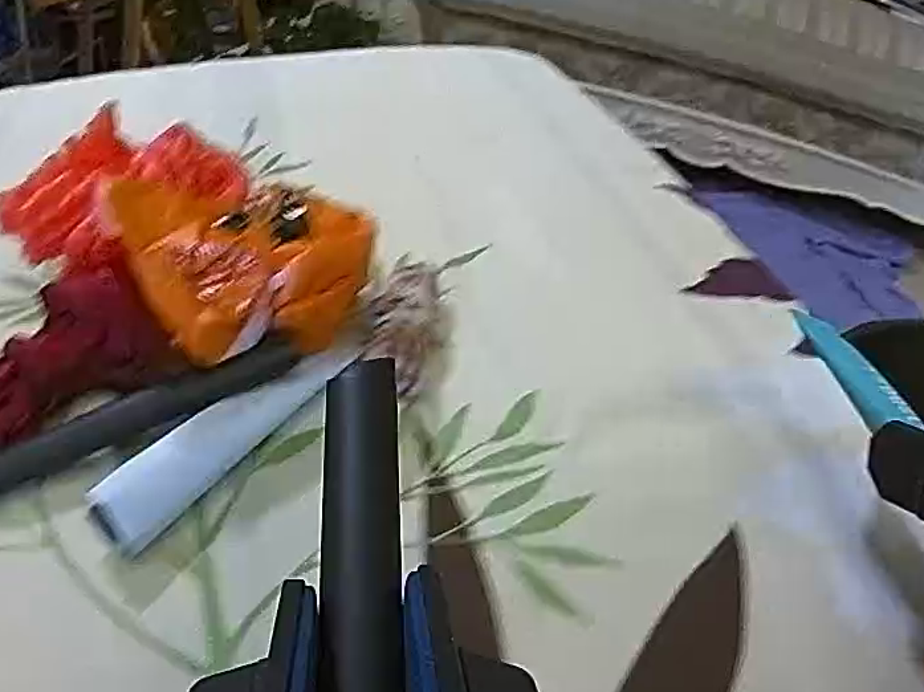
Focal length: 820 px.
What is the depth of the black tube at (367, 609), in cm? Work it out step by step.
Real span ≈ 1.2 cm
Edges: (317, 609), (402, 609)
Span in the image = 402 - 317 = 85 px
Depth = focal length · real span / span in the image = 820 · 1.2 / 85 = 11.6 cm
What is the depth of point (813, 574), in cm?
18.2
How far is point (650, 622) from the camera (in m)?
0.174
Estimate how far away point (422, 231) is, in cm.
29.3
